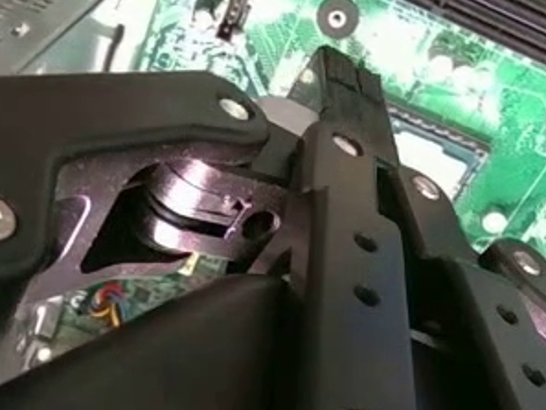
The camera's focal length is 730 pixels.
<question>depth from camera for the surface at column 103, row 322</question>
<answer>0.271 m.</answer>
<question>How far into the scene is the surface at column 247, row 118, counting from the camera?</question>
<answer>0.124 m.</answer>
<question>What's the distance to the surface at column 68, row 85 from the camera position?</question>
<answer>0.103 m.</answer>
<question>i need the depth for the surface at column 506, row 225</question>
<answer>0.238 m.</answer>
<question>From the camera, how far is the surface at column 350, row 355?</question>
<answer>0.079 m.</answer>
